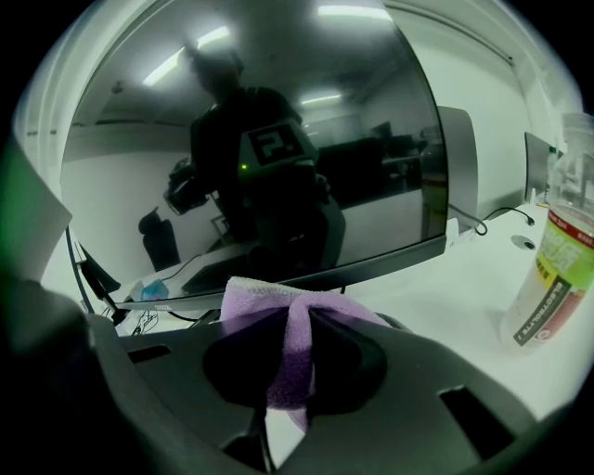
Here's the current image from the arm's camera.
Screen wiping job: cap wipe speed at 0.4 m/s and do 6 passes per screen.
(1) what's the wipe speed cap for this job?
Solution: The wipe speed is capped at 0.4 m/s.
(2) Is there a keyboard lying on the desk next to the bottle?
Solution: No, there's no keyboard next to the bottle.
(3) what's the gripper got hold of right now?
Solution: It's holding a light purple cloth between its dark fingers.
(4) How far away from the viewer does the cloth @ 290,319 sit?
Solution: Roughly 3.8 in from the viewpoint.
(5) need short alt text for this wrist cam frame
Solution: Fisheye view of a gripper holding a purple cloth in front of a dark, reflective monitor, with a plastic bottle on the white desk to the right.
